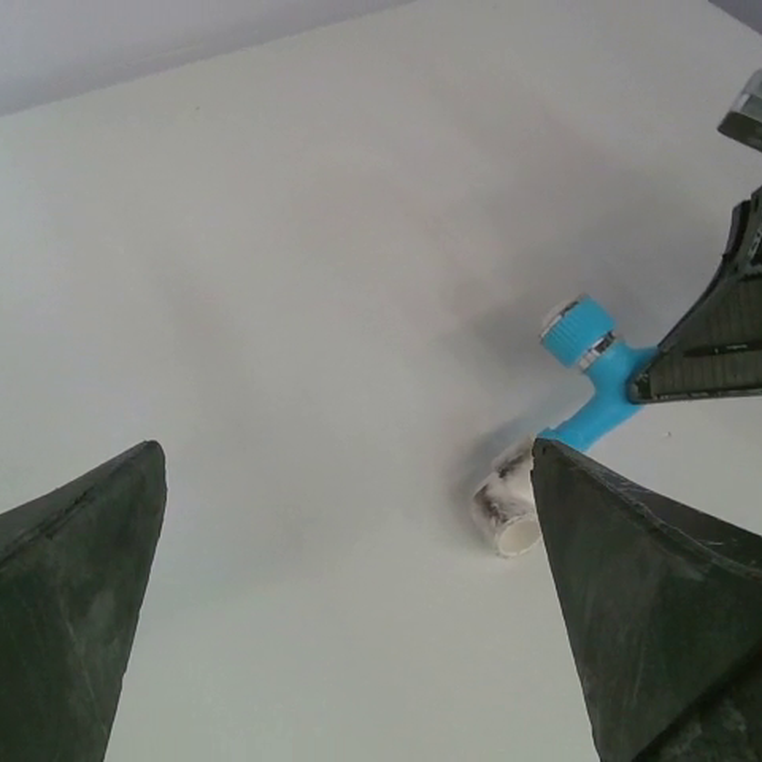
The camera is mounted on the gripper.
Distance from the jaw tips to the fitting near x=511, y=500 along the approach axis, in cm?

Something like 8.9 cm.

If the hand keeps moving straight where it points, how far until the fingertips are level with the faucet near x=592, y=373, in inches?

Still 5.3 in.

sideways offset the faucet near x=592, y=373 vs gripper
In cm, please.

13.0 cm to the right, more or less.

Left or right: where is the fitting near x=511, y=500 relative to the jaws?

It's right for the fitting near x=511, y=500.

